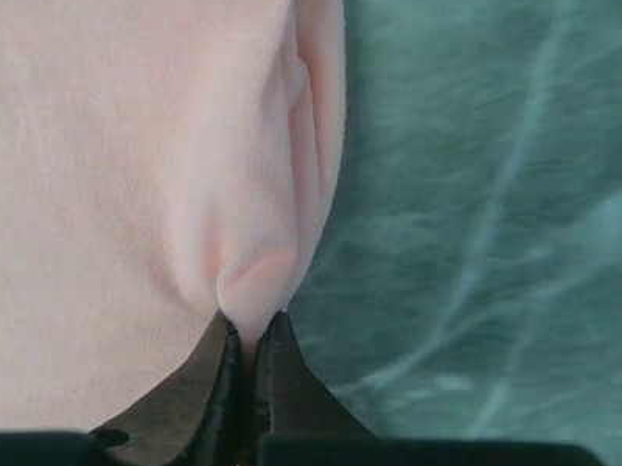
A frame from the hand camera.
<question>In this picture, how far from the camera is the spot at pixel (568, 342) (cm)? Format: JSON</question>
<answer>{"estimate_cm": 15.4}</answer>
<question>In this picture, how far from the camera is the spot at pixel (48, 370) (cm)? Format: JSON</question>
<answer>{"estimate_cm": 16.6}</answer>
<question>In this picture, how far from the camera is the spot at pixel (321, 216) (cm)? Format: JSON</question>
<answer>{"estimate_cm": 14.2}</answer>
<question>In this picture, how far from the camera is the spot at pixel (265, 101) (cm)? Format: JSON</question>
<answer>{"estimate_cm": 13.1}</answer>
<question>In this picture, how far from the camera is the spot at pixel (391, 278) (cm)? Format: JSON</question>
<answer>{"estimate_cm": 15.2}</answer>
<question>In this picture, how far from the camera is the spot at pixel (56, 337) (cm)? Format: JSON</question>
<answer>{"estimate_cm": 16.3}</answer>
